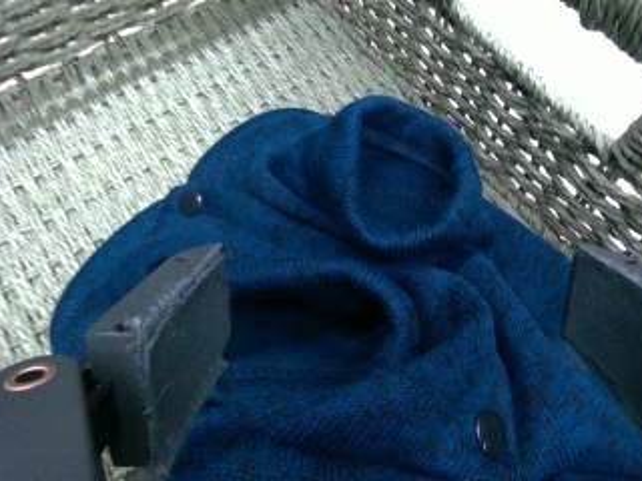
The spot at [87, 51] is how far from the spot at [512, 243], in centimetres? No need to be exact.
That's roughly 25 cm.
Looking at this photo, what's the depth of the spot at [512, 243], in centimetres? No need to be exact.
17 cm from the camera.
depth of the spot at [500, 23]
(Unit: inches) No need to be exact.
About 10 in.
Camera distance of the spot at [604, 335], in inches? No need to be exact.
Roughly 3 in.
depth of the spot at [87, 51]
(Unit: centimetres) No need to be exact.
Around 26 cm.
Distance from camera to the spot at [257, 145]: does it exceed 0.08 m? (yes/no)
Yes.
